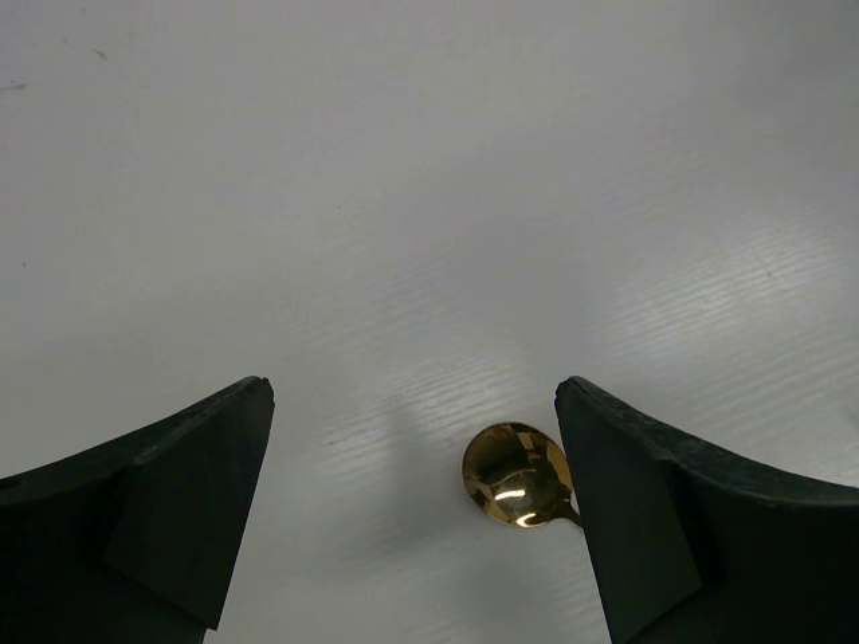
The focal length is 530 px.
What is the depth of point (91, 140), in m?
0.282
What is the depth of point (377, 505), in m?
0.226
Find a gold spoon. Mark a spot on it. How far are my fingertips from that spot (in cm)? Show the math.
Where the fingertips would meet: pixel (412, 386), depth ≈ 14.9 cm
Gold spoon: pixel (517, 476), depth ≈ 19.6 cm
Forward = object depth - fingertip depth = 19.6 - 14.9 = 4.7 cm
Right of the fingertips ≈ 3.7 cm
Down from the fingertips ≈ 3.9 cm
Total distance = √(forward² + right² + down²) = √(4.7² + 3.7² + 3.9²) = 7.1 cm
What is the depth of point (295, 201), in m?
0.258
